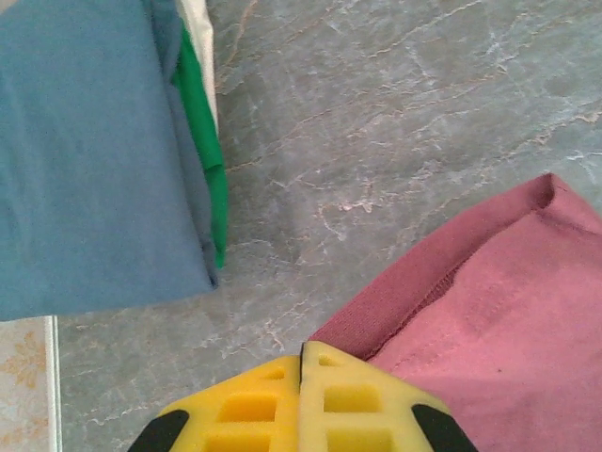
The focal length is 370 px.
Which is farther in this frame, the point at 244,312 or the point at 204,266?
the point at 244,312

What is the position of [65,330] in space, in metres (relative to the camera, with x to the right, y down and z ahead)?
(-0.212, 0.095, 0.336)

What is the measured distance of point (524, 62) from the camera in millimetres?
204

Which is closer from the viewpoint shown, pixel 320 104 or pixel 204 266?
pixel 204 266

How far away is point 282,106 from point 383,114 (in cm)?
7.1

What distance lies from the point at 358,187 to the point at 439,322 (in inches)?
3.69

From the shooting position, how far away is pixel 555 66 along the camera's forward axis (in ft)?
0.652

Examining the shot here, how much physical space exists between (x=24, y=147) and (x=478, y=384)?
30.3 cm

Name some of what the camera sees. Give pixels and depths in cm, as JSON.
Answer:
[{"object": "maroon hem", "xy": [442, 282], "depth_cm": 20.8}]

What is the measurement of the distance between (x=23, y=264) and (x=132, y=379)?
13.4cm

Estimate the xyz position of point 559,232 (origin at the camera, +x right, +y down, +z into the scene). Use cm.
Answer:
(13.6, 0.3, 19.0)

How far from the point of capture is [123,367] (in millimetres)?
309

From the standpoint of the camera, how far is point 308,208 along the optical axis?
250mm

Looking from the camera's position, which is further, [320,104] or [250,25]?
[250,25]

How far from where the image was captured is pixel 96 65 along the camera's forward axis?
0.672ft

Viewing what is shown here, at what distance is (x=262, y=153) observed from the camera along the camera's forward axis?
0.264m

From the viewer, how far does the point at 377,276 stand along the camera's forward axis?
0.759 ft

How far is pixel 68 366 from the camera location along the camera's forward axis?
334mm
